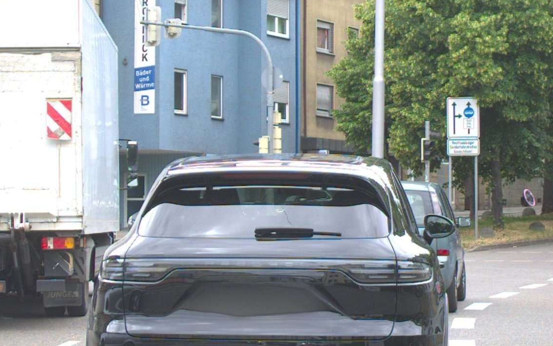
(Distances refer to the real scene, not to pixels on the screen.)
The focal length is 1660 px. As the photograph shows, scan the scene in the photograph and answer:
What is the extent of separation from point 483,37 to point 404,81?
3633 mm

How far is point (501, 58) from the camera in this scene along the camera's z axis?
45216 millimetres

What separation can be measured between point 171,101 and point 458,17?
1430 centimetres

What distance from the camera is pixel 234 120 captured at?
2440 inches

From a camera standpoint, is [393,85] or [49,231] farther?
[393,85]

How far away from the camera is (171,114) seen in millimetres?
58655

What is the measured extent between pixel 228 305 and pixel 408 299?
88cm

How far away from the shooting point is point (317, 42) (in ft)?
221

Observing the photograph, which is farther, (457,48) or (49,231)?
(457,48)

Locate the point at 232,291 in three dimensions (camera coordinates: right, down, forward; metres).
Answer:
(-0.22, 0.58, 8.16)

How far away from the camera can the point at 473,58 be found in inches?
1792

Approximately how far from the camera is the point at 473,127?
1809 inches

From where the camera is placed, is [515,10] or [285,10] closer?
[515,10]

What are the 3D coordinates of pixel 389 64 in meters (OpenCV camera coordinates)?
(3.35, -3.18, 49.29)

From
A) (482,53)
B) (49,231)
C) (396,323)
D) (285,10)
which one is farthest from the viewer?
(285,10)

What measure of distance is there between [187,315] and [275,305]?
1.71ft

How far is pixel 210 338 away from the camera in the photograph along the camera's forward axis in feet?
27.3

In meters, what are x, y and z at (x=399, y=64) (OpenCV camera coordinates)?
(3.44, -3.03, 46.66)

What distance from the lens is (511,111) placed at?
48.0 metres

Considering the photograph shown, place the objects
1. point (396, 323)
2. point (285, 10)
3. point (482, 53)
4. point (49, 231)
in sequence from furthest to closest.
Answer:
point (285, 10) > point (482, 53) > point (49, 231) > point (396, 323)

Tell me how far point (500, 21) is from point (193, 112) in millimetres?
17219

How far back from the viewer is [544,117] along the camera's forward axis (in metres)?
46.5

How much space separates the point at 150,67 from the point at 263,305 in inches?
2018
